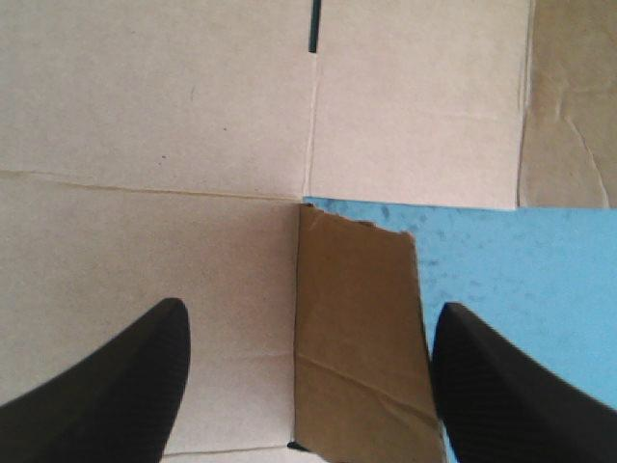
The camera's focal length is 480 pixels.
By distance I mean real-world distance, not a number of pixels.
<question>How far does the spot at pixel 283,50 sit from the spot at pixel 139,67?</question>
<answer>5.8 cm.</answer>
<question>What distance separates the spot at pixel 462,404 from the spot at pixel 248,338?</question>
<answer>11.0 cm.</answer>
<question>Depth-wise, which is further back, the spot at pixel 462,404 or the spot at pixel 248,338?</question>
<answer>The spot at pixel 248,338.</answer>
<question>Roughly how far is the spot at pixel 195,108 from the spot at pixel 310,384 in the actual scene?</question>
<answer>11.4 cm.</answer>
<question>please estimate depth for the spot at pixel 470,233</question>
<answer>23.2 cm.</answer>
<question>Tell me how far into the scene the spot at pixel 310,384 sits, measured from the camera.</question>
<answer>17.6 cm.</answer>
<question>Tell me the distance between the camera and the spot at pixel 195,108.</question>
<answer>18.7 cm.</answer>
